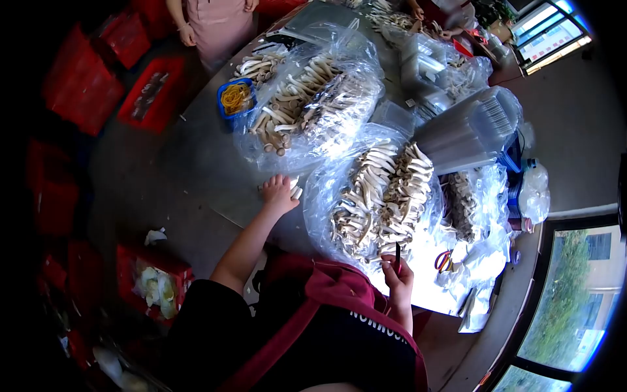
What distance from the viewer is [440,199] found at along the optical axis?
0.680 m

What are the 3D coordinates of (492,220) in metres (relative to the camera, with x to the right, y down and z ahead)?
(0.684, 0.103, 0.633)

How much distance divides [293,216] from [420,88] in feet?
2.300

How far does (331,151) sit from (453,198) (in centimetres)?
53.8

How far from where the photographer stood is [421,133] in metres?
0.654

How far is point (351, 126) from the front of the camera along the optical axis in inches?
22.58

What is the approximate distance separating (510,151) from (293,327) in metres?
1.325

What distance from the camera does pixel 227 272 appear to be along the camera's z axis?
32.8cm

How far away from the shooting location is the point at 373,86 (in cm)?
57.7

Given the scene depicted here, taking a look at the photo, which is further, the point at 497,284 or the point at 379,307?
the point at 497,284

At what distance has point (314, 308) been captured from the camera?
0.707ft

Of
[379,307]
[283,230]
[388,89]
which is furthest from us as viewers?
[388,89]

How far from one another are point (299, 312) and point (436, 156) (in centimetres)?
69.2

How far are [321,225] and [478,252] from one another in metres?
0.802

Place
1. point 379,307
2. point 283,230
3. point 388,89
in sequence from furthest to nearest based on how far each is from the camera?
1. point 388,89
2. point 283,230
3. point 379,307

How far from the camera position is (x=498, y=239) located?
75.3 cm

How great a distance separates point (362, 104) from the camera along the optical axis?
55.4 cm

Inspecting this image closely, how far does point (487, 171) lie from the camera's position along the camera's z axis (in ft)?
2.026

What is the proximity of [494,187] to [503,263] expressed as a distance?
0.456 meters

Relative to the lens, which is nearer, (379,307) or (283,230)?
(379,307)

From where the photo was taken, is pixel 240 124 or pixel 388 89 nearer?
pixel 240 124

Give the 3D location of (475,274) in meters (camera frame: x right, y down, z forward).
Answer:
(0.688, 0.370, 0.707)

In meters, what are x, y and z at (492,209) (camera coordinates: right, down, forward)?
(0.686, 0.053, 0.636)
